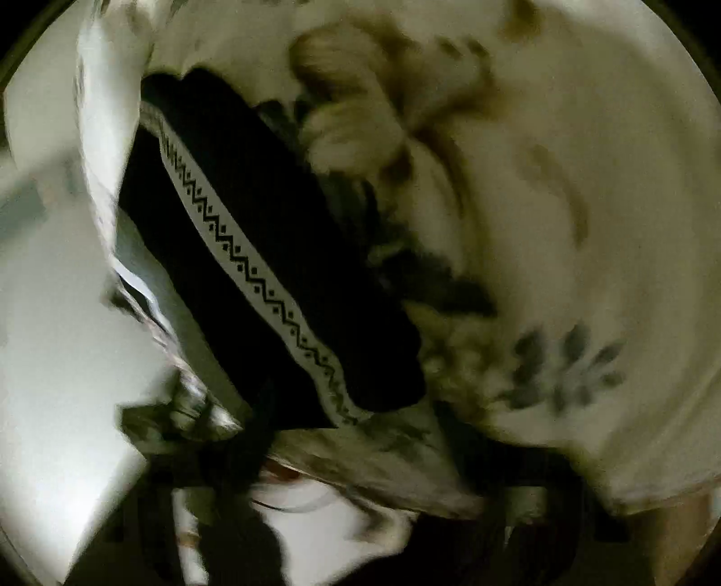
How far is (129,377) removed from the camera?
1.347 m

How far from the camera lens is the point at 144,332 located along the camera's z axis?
1540 mm

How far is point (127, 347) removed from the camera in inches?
55.43
